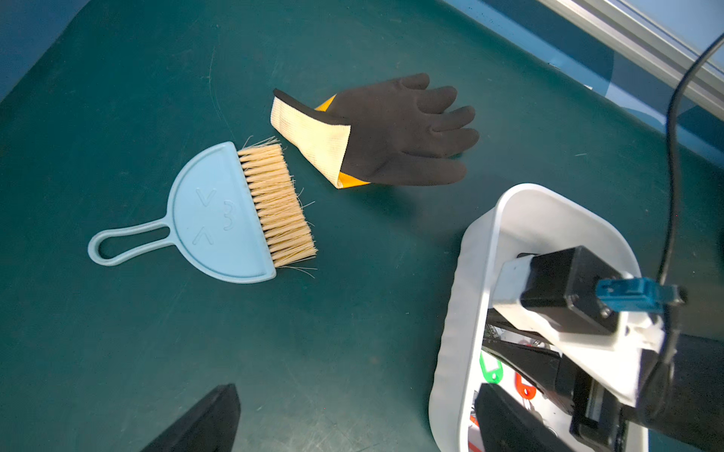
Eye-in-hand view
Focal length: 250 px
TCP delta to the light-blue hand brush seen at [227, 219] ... left by 0.108 metres, up by 0.008 metres and forward by 0.132 metres
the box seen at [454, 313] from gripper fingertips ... 0.151 metres
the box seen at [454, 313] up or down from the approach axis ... down
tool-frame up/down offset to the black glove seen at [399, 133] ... up by 0.063 metres
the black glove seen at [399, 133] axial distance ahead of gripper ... 0.208 metres
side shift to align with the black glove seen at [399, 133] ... right by 0.041 metres
